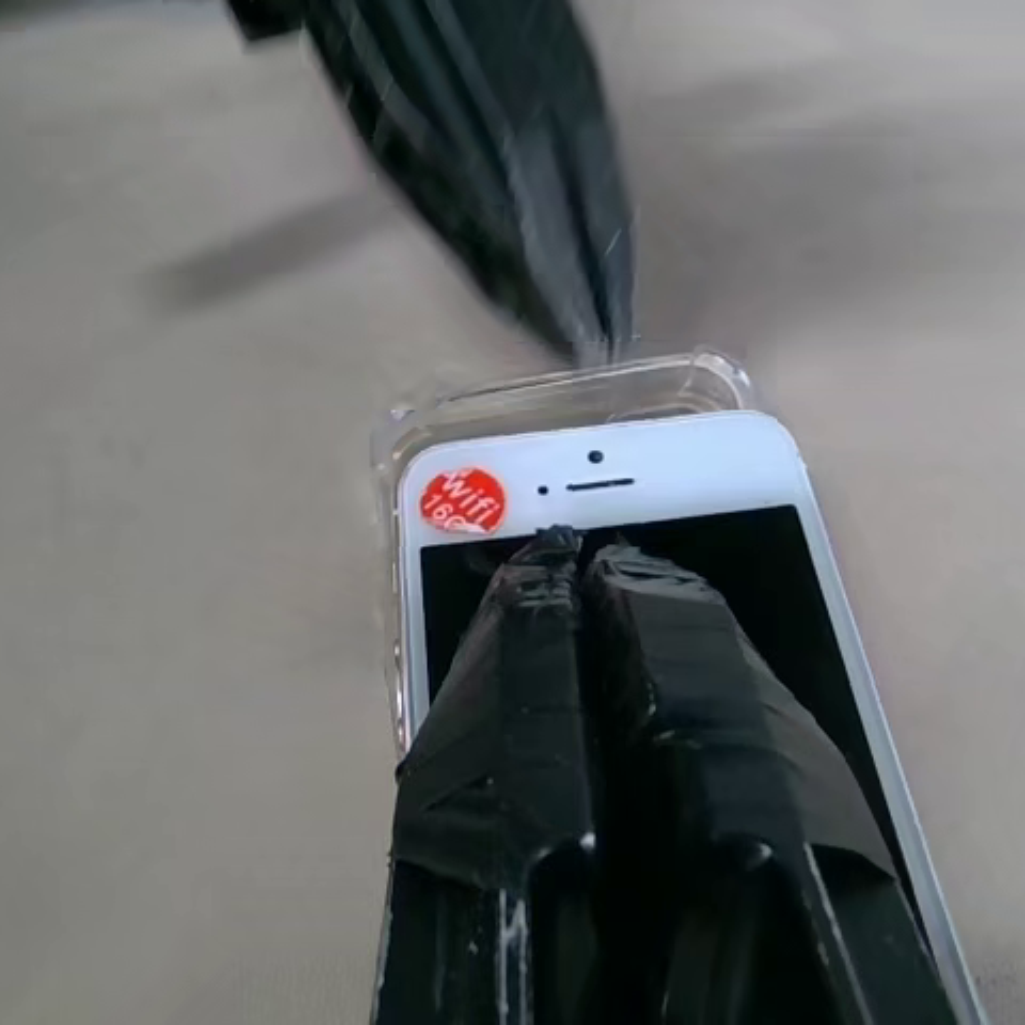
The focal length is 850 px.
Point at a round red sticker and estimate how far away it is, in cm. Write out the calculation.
Pixel: (464, 500)
Opposite edges: (421, 500), (505, 500)
Apparent size = 505 − 421 = 84 px
Physical size ≈ 1.2 cm
Distance = focal length × physical size / apparent size = 850 × 1.2 / 84 = 12.1 cm
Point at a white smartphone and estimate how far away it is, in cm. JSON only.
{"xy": [710, 492], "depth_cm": 11.6}
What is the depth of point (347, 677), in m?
0.113
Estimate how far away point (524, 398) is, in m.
0.128
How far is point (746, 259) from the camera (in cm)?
13.9
